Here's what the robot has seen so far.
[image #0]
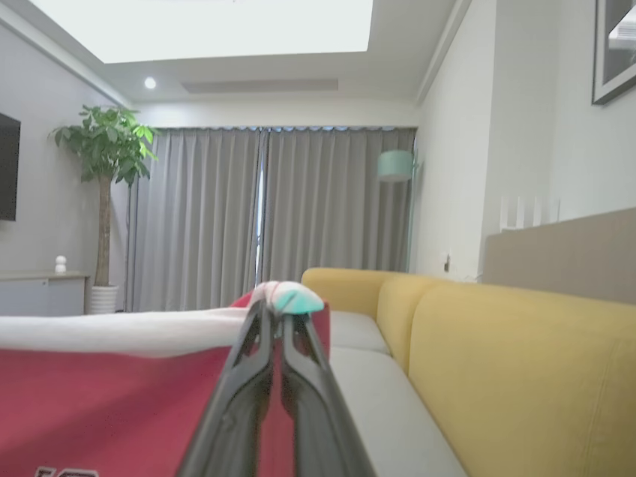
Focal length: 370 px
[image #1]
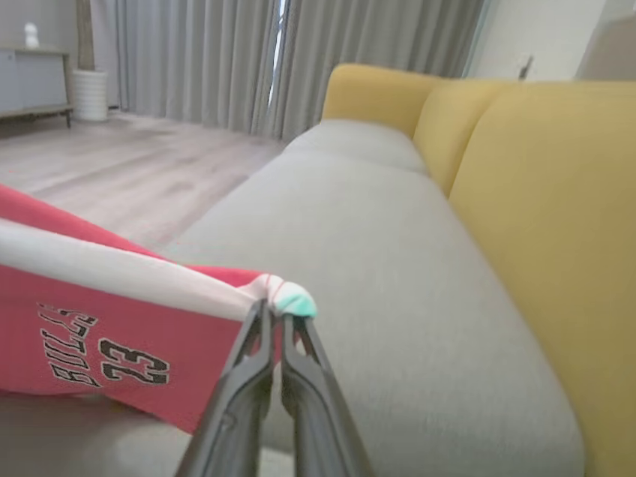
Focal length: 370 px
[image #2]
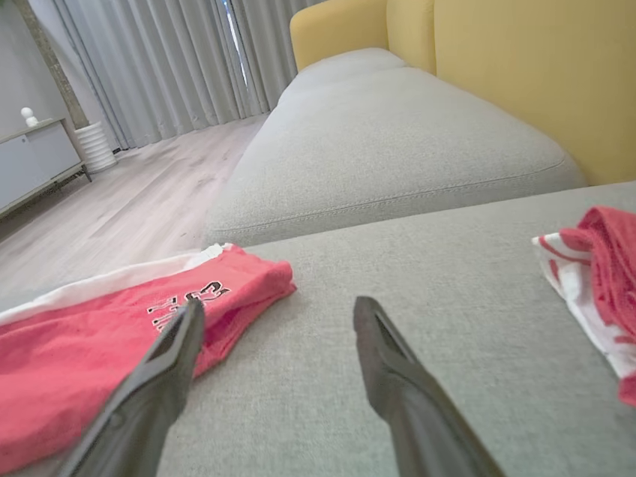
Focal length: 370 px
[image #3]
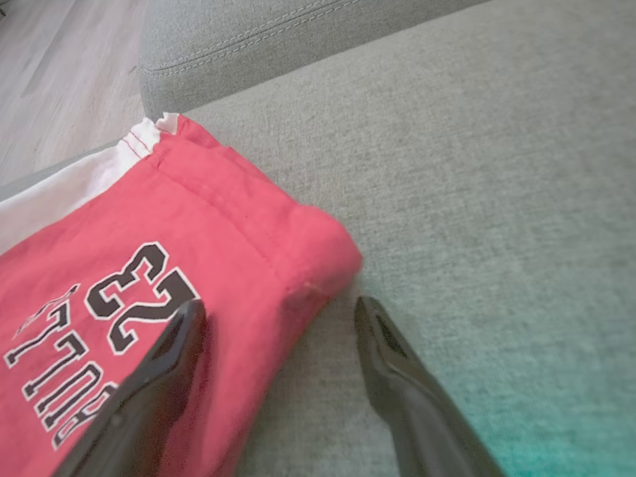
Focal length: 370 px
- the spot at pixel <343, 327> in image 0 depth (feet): 6.5
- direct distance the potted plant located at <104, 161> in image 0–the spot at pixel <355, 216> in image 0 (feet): 7.7
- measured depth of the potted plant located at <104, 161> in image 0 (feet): 10.1
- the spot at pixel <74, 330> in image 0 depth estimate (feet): 0.3
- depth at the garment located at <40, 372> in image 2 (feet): 0.7
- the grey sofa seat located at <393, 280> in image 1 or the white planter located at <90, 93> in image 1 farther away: white planter
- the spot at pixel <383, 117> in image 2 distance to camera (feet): 2.5
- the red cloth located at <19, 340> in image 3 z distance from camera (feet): 0.4
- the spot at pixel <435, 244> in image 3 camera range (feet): 0.3
